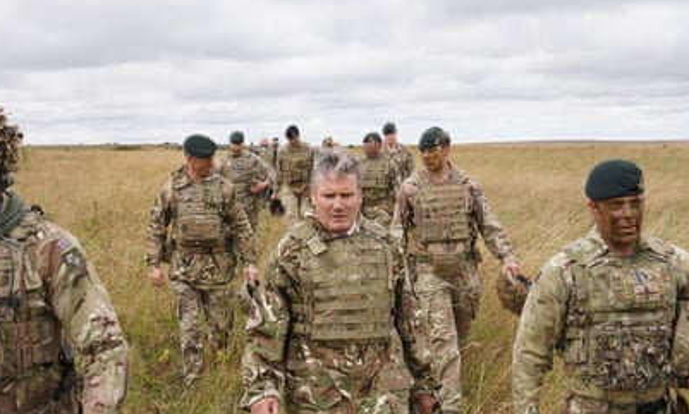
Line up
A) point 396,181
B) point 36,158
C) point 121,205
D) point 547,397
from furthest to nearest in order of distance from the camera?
point 36,158
point 121,205
point 396,181
point 547,397

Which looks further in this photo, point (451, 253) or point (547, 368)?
point (451, 253)

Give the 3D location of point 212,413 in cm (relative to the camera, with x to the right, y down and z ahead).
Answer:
(-92, 142, 463)

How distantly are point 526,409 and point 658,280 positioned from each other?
776 millimetres

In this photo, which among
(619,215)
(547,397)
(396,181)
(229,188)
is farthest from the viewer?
(396,181)

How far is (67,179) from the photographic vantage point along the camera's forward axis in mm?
17770

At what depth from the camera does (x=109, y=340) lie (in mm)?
2329

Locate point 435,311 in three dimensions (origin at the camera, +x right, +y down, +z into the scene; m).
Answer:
(0.72, 0.83, 5.42)

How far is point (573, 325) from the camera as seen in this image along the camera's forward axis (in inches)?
116

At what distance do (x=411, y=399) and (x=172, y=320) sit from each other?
4.12 metres

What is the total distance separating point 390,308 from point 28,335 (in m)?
1.59

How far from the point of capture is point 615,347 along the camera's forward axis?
2861mm

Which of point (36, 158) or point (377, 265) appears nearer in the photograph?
point (377, 265)

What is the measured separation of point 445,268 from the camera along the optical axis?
5.61m

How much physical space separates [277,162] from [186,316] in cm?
655

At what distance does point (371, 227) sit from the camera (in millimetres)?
3291

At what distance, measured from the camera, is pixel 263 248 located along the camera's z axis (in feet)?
34.3

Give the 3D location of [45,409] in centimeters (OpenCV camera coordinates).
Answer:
(-113, 77, 250)

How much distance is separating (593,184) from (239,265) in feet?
15.4

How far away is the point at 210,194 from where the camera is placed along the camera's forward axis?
6092mm

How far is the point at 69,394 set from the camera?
2.59m

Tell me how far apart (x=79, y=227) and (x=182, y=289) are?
17.4 ft

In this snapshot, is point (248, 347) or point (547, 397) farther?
point (547, 397)
